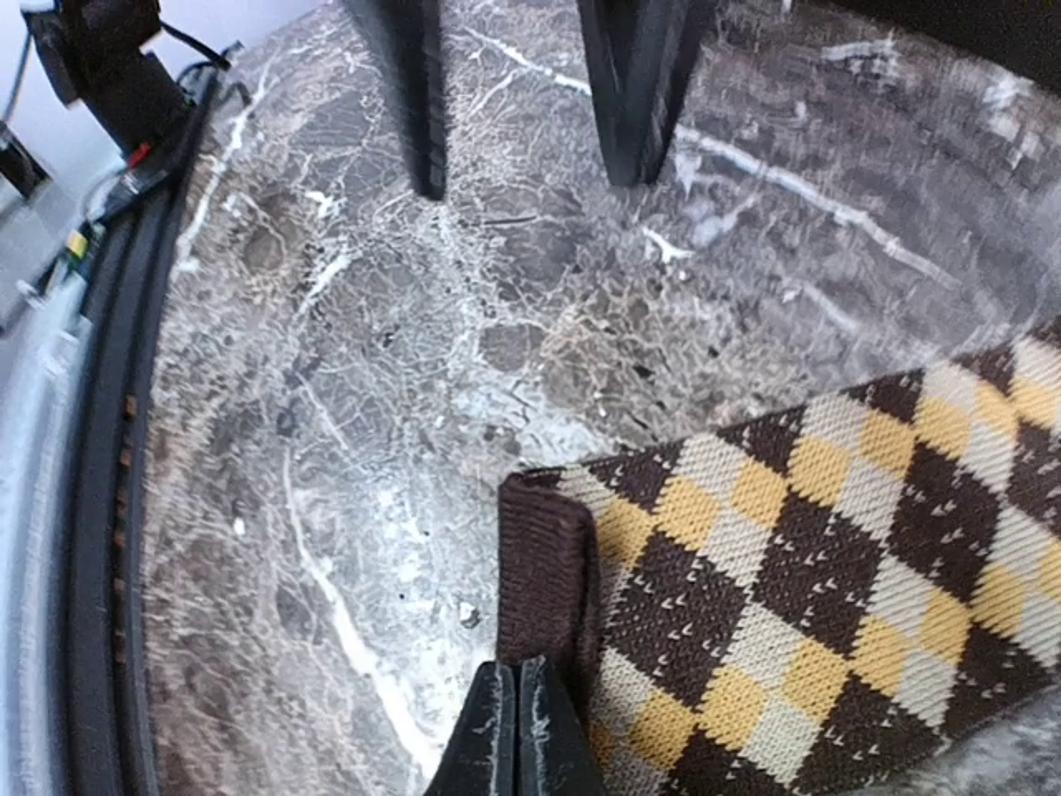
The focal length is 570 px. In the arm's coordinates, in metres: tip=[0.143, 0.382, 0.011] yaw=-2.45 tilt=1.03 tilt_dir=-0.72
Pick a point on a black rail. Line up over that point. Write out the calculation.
Black rail: at (116, 431)
Where the gripper would land: (528, 689)
Offset right in the image ≈ -0.160 m
Offset up in the image ≈ 0.079 m
Image right, in the arm's axes = (cos(yaw), sin(yaw)) = (cos(-2.45), sin(-2.45)) = (-0.770, -0.638)
Image up, in the arm's axes = (-sin(yaw), cos(yaw)) = (0.638, -0.770)
Move = offset right × image right + offset up × image up = -0.160 × (-0.770, -0.638) + 0.079 × (0.638, -0.770) = (0.174, 0.041) m
Target = tip + move = (0.143, 0.382) + (0.174, 0.041) = (0.317, 0.423) m
Distance to move = √(0.174² + 0.041²) = 0.179 m
Lined up already (within 0.02 m)? 0.179 ≥ 0.02, so no
